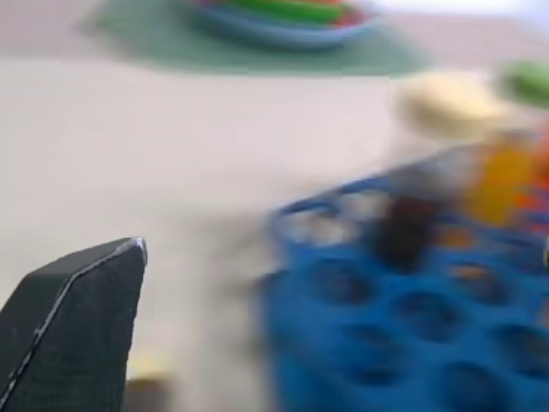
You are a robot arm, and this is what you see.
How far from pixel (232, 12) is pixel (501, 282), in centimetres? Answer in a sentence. Going straight from pixel (501, 282) to pixel (232, 12) covers 38.6 cm.
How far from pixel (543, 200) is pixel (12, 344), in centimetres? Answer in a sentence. Going straight from pixel (12, 344) to pixel (543, 200) covers 31.2 cm.
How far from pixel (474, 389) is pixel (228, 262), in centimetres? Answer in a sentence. Going straight from pixel (228, 262) to pixel (474, 389) covers 13.5 cm.
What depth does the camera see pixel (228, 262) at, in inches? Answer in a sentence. In camera coordinates, pixel (228, 262) has a depth of 11.5 in.
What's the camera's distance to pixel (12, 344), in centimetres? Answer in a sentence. The camera sees pixel (12, 344) at a depth of 6.6 cm.
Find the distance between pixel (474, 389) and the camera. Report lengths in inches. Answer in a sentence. The distance between the lens and pixel (474, 389) is 7.9 in.
